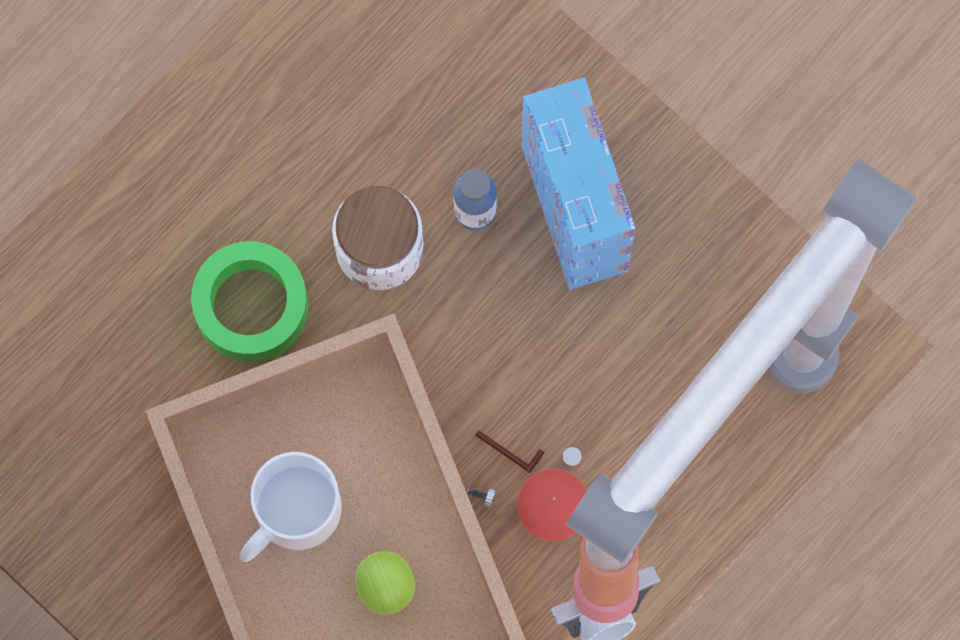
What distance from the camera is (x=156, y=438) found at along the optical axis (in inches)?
152.73

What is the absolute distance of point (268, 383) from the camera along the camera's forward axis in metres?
3.92

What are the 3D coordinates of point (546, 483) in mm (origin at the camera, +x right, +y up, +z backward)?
(65, -159, -3884)

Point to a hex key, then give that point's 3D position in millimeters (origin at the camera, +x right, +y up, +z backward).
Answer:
(511, 455), at (31, -134, -3945)

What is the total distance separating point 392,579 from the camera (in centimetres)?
386.5

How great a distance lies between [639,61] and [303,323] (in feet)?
3.79

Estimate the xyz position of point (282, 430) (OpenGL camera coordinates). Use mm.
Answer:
(-195, -109, -3953)

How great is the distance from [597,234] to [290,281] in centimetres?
33.7

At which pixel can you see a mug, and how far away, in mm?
(293, 504), 3935 mm

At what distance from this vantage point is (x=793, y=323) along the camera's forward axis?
3.35 metres

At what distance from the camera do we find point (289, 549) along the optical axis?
3.93 metres

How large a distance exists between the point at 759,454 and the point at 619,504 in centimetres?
57.6

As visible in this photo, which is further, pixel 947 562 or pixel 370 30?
pixel 947 562

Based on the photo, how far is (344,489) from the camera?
3.94 m

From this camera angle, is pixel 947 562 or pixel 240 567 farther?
pixel 947 562

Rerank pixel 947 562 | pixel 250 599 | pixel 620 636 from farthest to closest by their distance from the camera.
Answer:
pixel 947 562
pixel 250 599
pixel 620 636

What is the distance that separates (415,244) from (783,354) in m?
0.38

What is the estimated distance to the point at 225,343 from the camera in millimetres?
3924

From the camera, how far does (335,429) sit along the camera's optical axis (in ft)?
12.97
